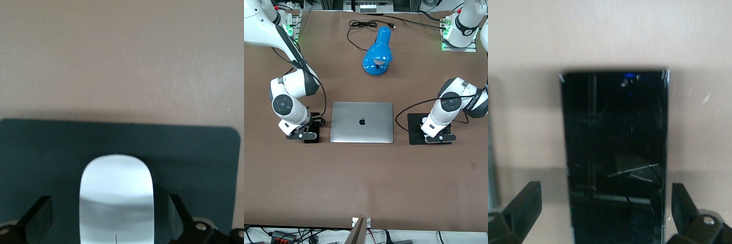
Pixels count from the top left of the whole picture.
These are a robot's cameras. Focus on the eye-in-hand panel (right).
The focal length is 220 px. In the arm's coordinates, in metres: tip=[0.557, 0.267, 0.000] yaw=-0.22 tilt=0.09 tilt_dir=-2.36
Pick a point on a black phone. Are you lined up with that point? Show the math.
Black phone: at (613, 152)
Where the gripper would land: (608, 188)
Gap right in the image ≈ 0.004 m
Gap up in the image ≈ 0.031 m
Image right, in the arm's axes = (cos(yaw), sin(yaw)) = (cos(-0.22), sin(-0.22)) = (0.976, -0.218)
Image up, in the arm's axes = (-sin(yaw), cos(yaw)) = (0.218, 0.976)
Move = gap right * image right + gap up * image up = 0.004 * (0.976, -0.218) + 0.031 * (0.218, 0.976) = (0.011, 0.029) m
Target = tip + move = (0.557, 0.267) + (0.011, 0.029) = (0.568, 0.296) m
Distance to move = sqrt(0.011^2 + 0.029^2) = 0.031 m
Lined up (within 0.02 m)? 0.031 >= 0.02, so no
